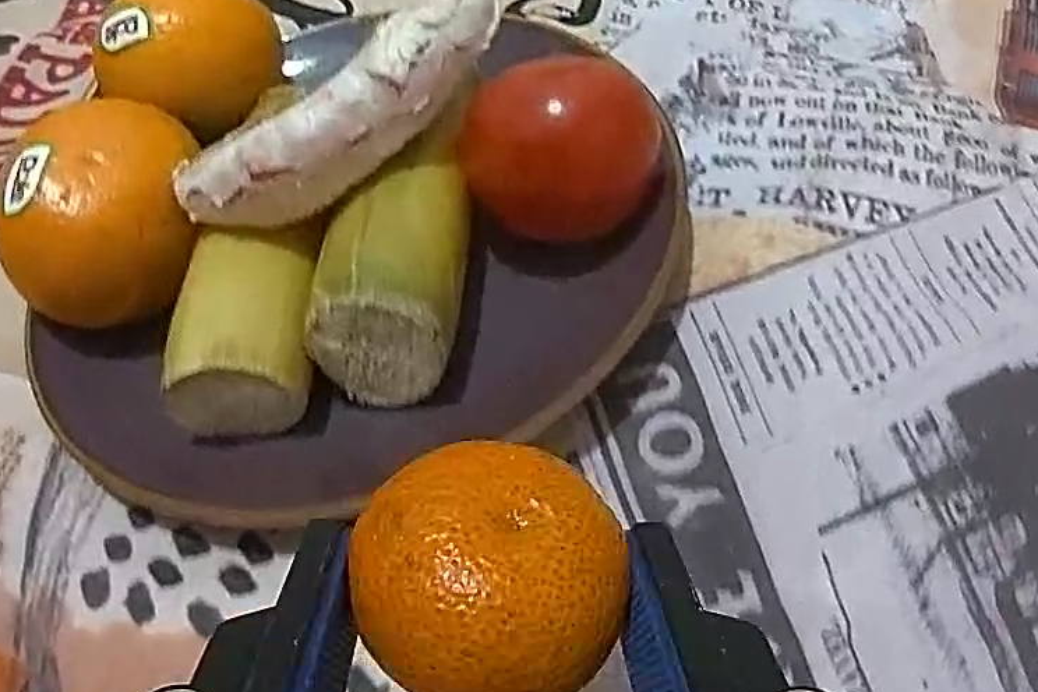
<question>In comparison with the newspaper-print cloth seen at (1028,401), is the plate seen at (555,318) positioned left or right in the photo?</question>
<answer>left</answer>
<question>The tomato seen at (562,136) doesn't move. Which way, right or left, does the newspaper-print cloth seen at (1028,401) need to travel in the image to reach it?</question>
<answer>left</answer>
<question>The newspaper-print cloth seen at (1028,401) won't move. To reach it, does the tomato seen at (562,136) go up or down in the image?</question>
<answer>down</answer>
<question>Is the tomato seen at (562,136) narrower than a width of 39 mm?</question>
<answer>no</answer>
